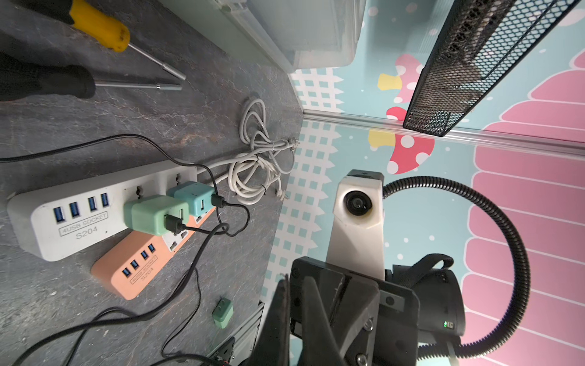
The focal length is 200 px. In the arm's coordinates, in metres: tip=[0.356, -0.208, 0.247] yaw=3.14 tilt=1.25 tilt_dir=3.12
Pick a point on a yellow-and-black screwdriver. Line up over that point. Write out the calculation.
Yellow-and-black screwdriver: at (76, 13)
Spot straight below the gripper: (16, 201)
Error right in the picture ~ 0.072 m
Error up in the picture ~ 0.120 m
Picture right, in the arm's axes = (cos(yaw), sin(yaw)) = (cos(3.14), sin(3.14)) = (-1.000, 0.002)
Picture up, in the arm's axes = (-sin(yaw), cos(yaw)) = (-0.002, -1.000)
Move = error right * picture right + error up * picture up = 0.072 * (-1.000, 0.002) + 0.120 * (-0.002, -1.000) = (-0.072, -0.120) m
Target = tip + move = (0.356, -0.208) + (-0.072, -0.120) = (0.284, -0.328) m
Distance to move = sqrt((-0.072)**2 + (-0.120)**2) = 0.140 m
Lined up before the move (within 0.02 m)? 0.140 >= 0.02, so no
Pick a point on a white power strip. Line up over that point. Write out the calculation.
White power strip: at (64, 217)
Spot straight below the gripper: (16, 201)
Error right in the picture ~ 0.009 m
Error up in the picture ~ -0.015 m
Picture right, in the arm's axes = (cos(yaw), sin(yaw)) = (cos(3.14), sin(3.14)) = (-1.000, 0.002)
Picture up, in the arm's axes = (-sin(yaw), cos(yaw)) = (-0.002, -1.000)
Move = error right * picture right + error up * picture up = 0.009 * (-1.000, 0.002) + (-0.015) * (-0.002, -1.000) = (-0.009, 0.015) m
Target = tip + move = (0.356, -0.208) + (-0.009, 0.015) = (0.347, -0.193) m
Distance to move = sqrt((-0.009)**2 + 0.015**2) = 0.017 m
Lined up before the move (within 0.02 m)? 0.017 < 0.02, so yes
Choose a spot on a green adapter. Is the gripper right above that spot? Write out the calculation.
Green adapter: at (145, 211)
Spot straight below the gripper: (16, 201)
Error right in the picture ~ 0.049 m
Error up in the picture ~ -0.030 m
Picture right, in the arm's axes = (cos(yaw), sin(yaw)) = (cos(3.14), sin(3.14)) = (-1.000, 0.002)
Picture up, in the arm's axes = (-sin(yaw), cos(yaw)) = (-0.002, -1.000)
Move = error right * picture right + error up * picture up = 0.049 * (-1.000, 0.002) + (-0.030) * (-0.002, -1.000) = (-0.049, 0.030) m
Target = tip + move = (0.356, -0.208) + (-0.049, 0.030) = (0.307, -0.178) m
Distance to move = sqrt((-0.049)**2 + 0.030**2) = 0.057 m
Lined up (within 0.02 m)? 0.057 >= 0.02, so no
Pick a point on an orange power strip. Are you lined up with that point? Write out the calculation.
Orange power strip: at (126, 268)
Spot straight below the gripper: (16, 201)
Error right in the picture ~ 0.030 m
Error up in the picture ~ -0.098 m
Picture right, in the arm's axes = (cos(yaw), sin(yaw)) = (cos(3.14), sin(3.14)) = (-1.000, 0.002)
Picture up, in the arm's axes = (-sin(yaw), cos(yaw)) = (-0.002, -1.000)
Move = error right * picture right + error up * picture up = 0.030 * (-1.000, 0.002) + (-0.098) * (-0.002, -1.000) = (-0.030, 0.098) m
Target = tip + move = (0.356, -0.208) + (-0.030, 0.098) = (0.326, -0.110) m
Distance to move = sqrt((-0.030)**2 + 0.098**2) = 0.102 m
Lined up (within 0.02 m)? 0.102 >= 0.02, so no
